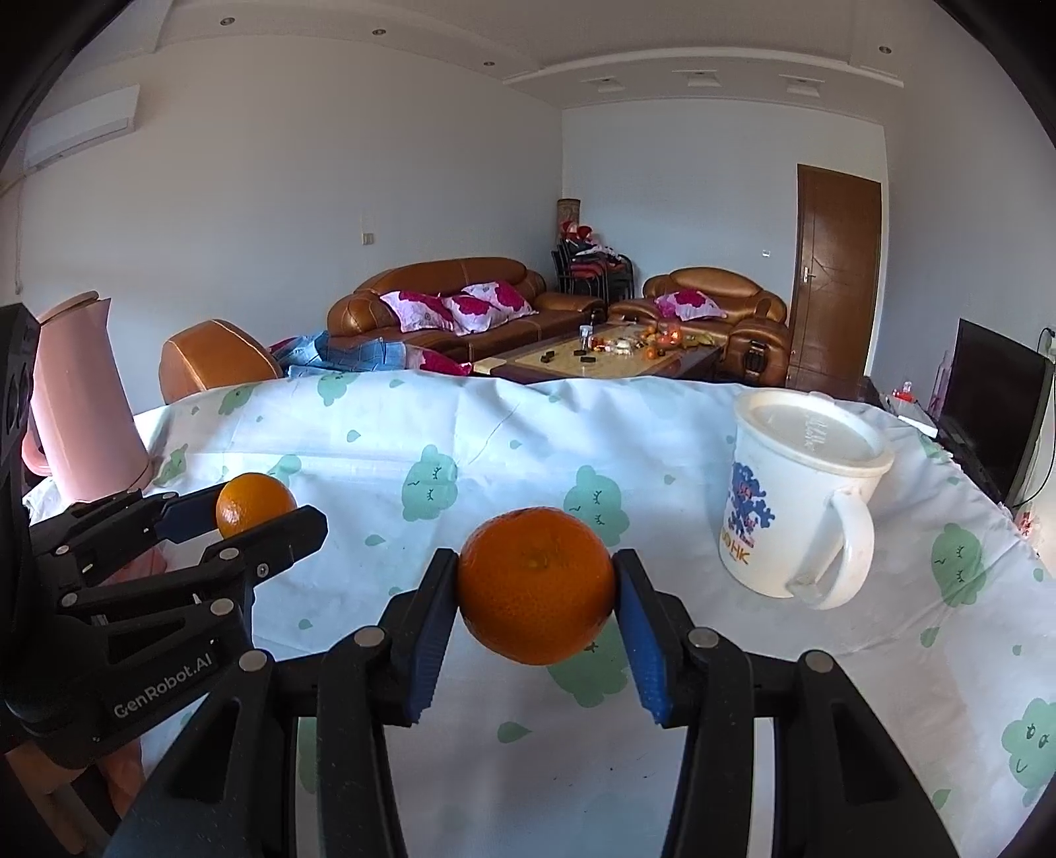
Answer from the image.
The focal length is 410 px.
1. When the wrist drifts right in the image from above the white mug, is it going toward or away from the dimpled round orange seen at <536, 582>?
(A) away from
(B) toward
(A)
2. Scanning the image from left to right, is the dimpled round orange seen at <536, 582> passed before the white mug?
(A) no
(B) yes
(B)
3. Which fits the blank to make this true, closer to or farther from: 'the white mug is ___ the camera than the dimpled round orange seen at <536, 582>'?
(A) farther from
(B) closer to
(A)
